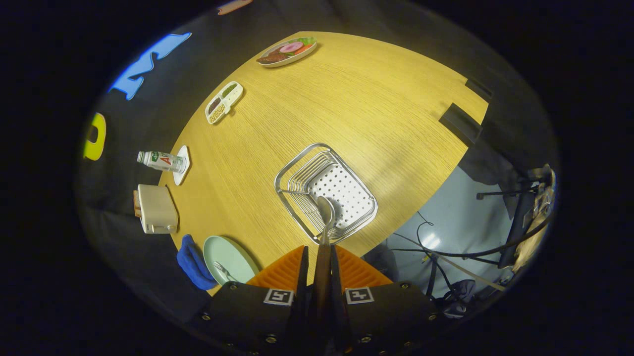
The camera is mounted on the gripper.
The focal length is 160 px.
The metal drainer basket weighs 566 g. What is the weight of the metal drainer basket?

The metal drainer basket weighs 566 g.

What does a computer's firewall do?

Filters network traffic

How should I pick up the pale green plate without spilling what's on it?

Hold it by the rim and keep it level so that nothing slides off.

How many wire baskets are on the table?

One

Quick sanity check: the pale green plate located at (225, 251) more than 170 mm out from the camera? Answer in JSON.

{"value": true}

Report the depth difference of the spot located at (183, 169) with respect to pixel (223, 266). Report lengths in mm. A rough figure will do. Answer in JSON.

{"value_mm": 111}

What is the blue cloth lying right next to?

The pale green plate

